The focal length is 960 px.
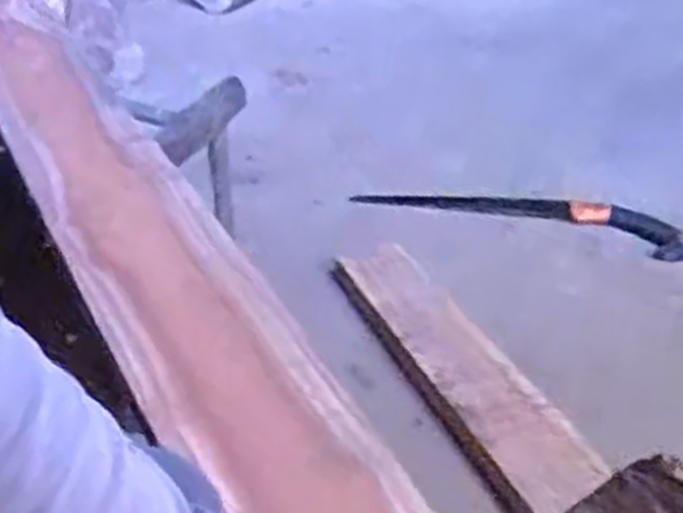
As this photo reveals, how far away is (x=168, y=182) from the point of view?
0.85 meters

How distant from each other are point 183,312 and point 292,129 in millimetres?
1013

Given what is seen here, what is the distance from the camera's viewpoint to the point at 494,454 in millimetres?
1112

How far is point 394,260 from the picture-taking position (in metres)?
1.41

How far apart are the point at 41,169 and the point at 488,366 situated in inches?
24.57

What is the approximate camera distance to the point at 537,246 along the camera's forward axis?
152.5 cm

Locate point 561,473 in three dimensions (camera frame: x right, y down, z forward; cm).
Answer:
(24.0, 23.9, 107.9)

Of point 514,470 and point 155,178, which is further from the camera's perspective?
point 514,470

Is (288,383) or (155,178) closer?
(288,383)

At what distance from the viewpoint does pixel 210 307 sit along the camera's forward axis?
0.72m

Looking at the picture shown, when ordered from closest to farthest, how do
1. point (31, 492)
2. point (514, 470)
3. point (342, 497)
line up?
point (31, 492)
point (342, 497)
point (514, 470)

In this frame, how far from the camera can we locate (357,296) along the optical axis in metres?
1.32

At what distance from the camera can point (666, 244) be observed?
148.1 centimetres

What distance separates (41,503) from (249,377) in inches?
13.41

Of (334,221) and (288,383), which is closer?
(288,383)

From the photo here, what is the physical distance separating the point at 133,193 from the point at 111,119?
166 millimetres

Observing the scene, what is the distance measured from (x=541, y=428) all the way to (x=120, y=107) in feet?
1.96

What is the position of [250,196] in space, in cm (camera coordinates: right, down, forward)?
(-15.6, -10.4, 164.3)

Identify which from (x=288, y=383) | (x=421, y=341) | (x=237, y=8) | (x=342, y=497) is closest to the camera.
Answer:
(x=342, y=497)

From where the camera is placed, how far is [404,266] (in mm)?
1393

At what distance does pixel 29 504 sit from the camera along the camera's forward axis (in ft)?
1.06

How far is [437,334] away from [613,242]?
36.9 cm

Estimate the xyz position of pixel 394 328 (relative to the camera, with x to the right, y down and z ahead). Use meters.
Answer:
(0.072, 0.099, 1.324)
